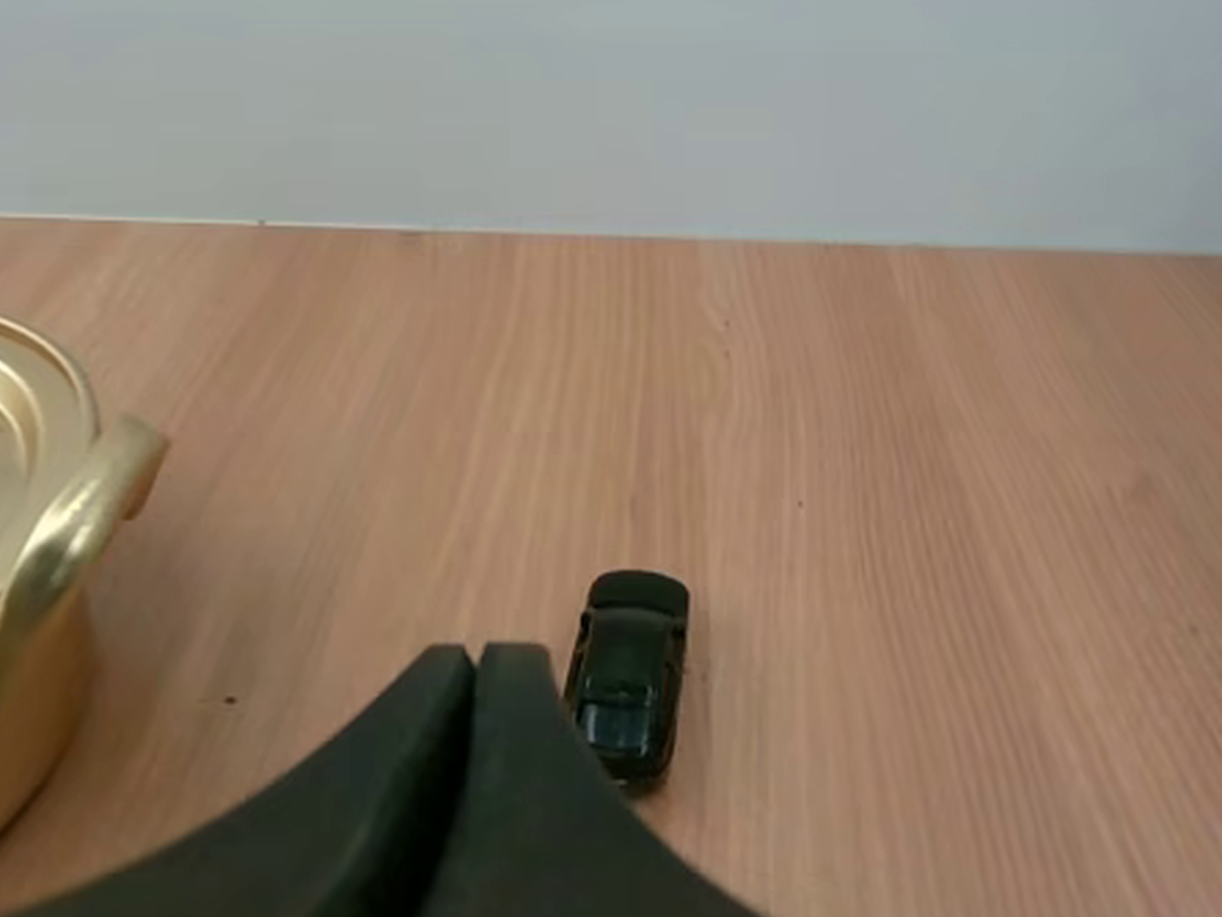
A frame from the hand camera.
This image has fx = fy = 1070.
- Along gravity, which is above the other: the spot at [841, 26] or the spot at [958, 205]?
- The spot at [841, 26]
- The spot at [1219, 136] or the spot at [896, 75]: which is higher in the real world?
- The spot at [896, 75]
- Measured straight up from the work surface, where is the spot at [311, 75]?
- 7.2 cm
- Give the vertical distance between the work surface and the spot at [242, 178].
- 2.4 cm
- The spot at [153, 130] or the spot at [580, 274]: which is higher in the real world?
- The spot at [153, 130]
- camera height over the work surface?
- 22.1 cm
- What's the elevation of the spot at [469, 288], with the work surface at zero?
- 0.0 cm
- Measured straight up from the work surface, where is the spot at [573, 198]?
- 1.8 cm
